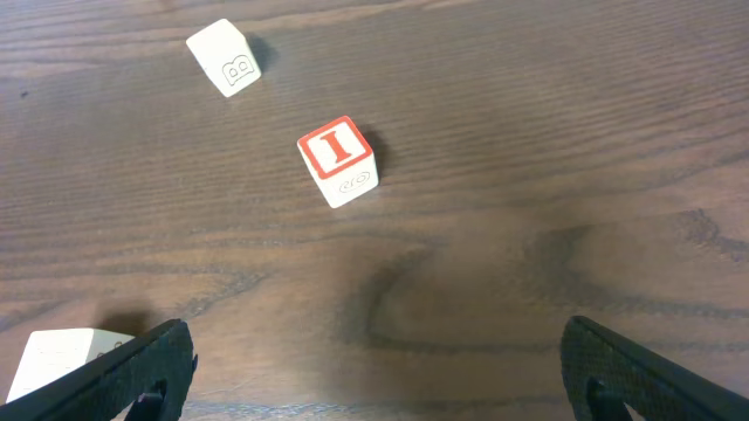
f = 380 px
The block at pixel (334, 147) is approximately 31 mm in width.
